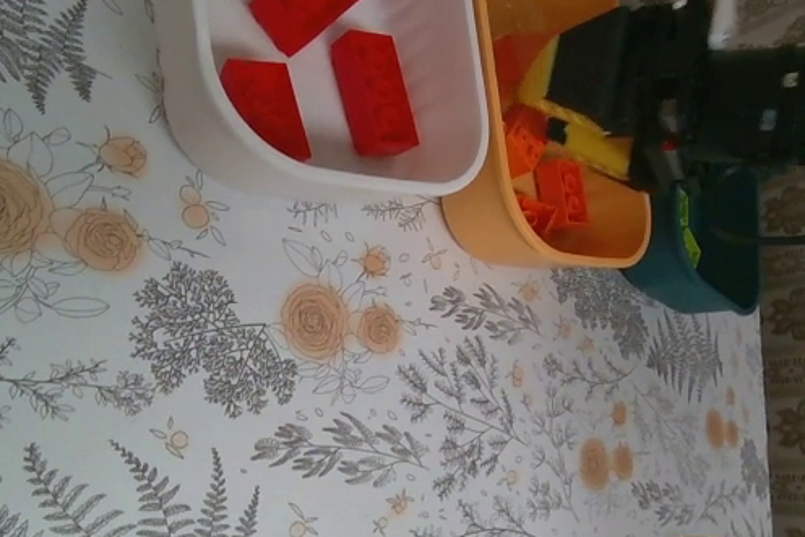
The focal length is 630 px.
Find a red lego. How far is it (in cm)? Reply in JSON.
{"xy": [369, 77], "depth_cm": 34.4}
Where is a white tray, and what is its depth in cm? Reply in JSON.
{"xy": [442, 7], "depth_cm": 35.4}
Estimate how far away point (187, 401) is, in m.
0.278
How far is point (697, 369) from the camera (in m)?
0.617
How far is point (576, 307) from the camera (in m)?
0.491
